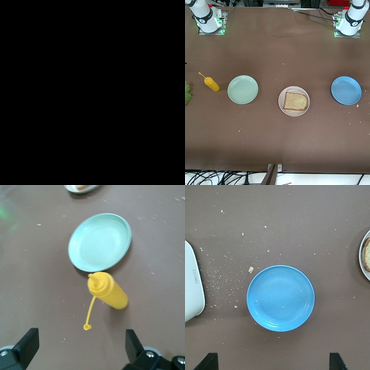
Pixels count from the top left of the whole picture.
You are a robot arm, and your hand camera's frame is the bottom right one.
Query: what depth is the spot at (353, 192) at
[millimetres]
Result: Approx. 542 mm.
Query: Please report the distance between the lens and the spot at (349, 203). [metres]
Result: Approx. 0.544 m.
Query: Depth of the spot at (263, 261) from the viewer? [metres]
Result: Approx. 0.564 m.
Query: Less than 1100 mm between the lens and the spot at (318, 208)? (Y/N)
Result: Y.
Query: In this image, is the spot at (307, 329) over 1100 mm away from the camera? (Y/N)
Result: N.
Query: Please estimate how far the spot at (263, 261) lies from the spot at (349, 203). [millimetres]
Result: Approx. 303 mm.
